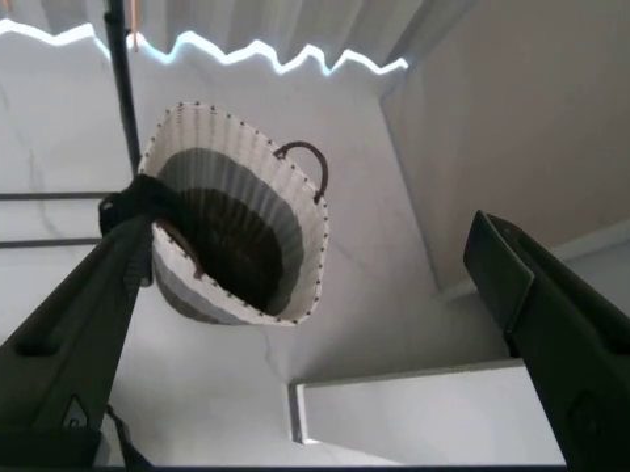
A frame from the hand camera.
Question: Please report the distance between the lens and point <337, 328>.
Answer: 1.30 m

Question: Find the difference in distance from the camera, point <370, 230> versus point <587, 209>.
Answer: 0.42 m

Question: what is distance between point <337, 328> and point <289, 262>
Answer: 0.33 m

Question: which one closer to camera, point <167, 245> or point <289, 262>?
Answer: point <167, 245>

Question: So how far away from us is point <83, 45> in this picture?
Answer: 1.29 m

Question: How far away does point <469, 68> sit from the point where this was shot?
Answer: 1.35 m

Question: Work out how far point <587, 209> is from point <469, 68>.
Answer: 0.58 m

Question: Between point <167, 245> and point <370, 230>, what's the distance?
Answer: 0.82 m

